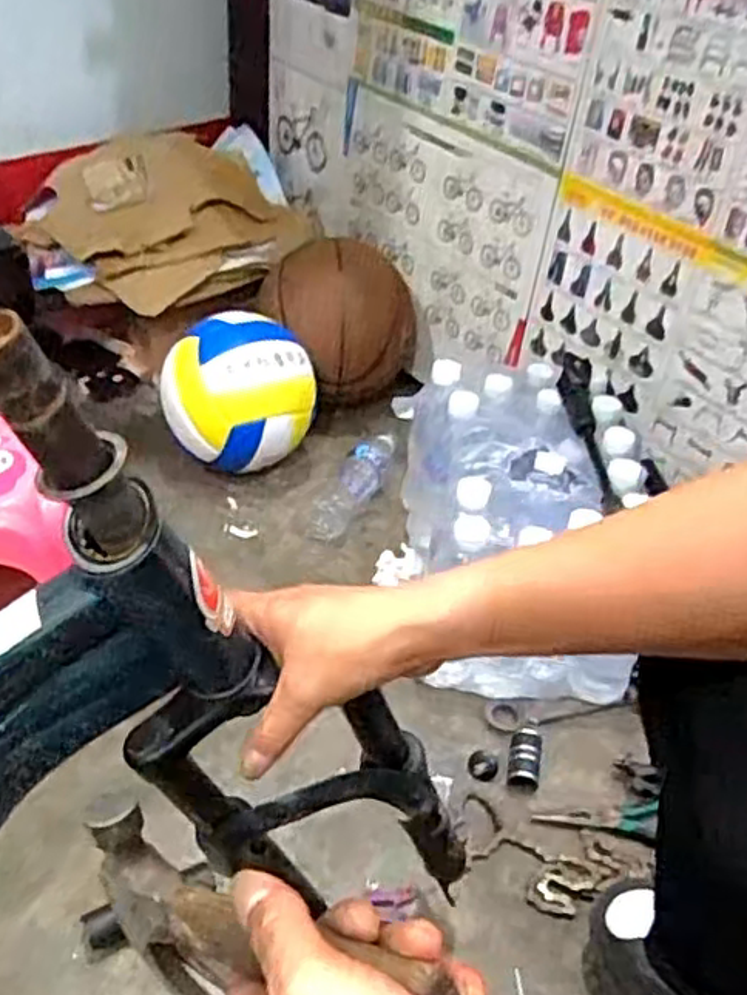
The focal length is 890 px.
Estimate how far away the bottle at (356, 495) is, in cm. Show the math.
Endpoints: (389, 433), (319, 542)
Real size ≈ 17.6 cm
Size in pixels = sqrt((389 - 319)^2 + (542 - 433)^2) = 130 px
Distance from the camera = focal length * real size / size in pixels = 890 * 17.6 / 130 = 120.5 cm
